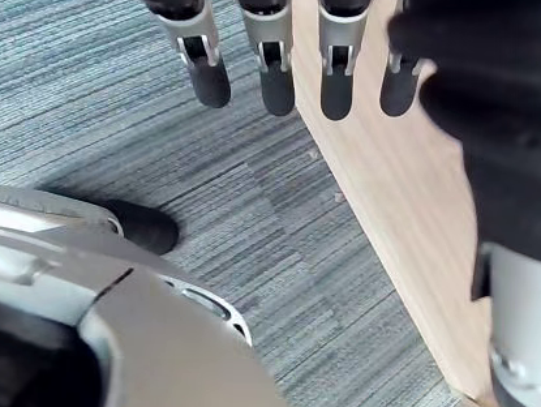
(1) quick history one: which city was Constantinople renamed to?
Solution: Istanbul
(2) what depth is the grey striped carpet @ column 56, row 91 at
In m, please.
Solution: 0.572 m
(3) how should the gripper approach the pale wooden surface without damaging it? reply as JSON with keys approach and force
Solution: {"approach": "come in slowly with the fingertips flat, don't scrape the edge", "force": "light"}
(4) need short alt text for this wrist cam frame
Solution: Robot hand above a wooden surface and striped floor
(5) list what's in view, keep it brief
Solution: robot fingers with dark tips, light wood surface, grey striped carpet
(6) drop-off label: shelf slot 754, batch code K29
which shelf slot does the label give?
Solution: 754
